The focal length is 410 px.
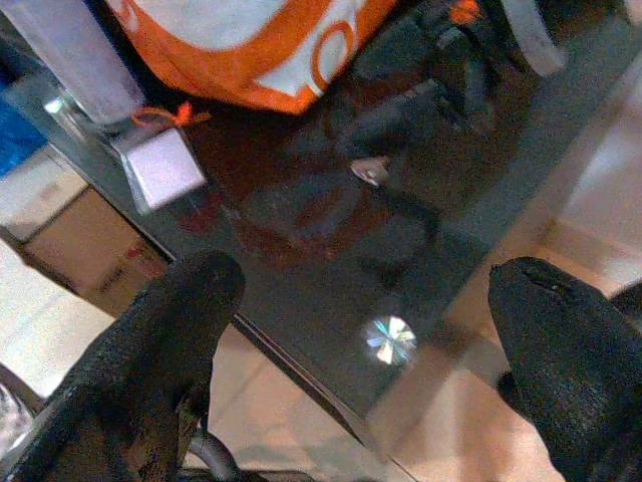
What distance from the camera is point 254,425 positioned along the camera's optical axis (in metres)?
0.809

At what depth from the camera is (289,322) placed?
0.263m

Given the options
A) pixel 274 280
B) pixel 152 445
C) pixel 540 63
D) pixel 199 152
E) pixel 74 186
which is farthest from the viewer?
pixel 74 186

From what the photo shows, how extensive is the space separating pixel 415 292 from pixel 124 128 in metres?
0.310

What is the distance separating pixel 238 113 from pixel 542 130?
0.254 meters

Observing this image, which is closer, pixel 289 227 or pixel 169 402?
pixel 169 402

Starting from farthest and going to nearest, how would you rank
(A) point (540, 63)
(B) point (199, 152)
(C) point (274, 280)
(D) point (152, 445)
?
(B) point (199, 152)
(C) point (274, 280)
(A) point (540, 63)
(D) point (152, 445)

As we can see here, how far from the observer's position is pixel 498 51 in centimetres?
20.4

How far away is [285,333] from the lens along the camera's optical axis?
26.0 centimetres

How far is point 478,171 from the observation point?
0.966ft

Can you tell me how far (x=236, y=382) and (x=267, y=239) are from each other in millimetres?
643

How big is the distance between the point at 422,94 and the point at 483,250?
0.116 meters

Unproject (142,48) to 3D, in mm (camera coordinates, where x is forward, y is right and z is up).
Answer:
(340, -156, 164)

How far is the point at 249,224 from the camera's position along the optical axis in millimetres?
307

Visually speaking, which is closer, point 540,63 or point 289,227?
point 540,63

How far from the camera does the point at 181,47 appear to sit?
31.5cm

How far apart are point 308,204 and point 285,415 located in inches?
24.71

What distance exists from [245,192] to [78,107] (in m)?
0.223

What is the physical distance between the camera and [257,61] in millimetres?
321

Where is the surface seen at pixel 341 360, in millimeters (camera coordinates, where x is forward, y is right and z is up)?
(244, 8, -71)

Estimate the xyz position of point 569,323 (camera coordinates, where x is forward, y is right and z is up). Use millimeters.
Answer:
(73, 43, -15)

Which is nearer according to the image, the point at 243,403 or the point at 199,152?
the point at 199,152

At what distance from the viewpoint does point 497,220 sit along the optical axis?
0.273 meters
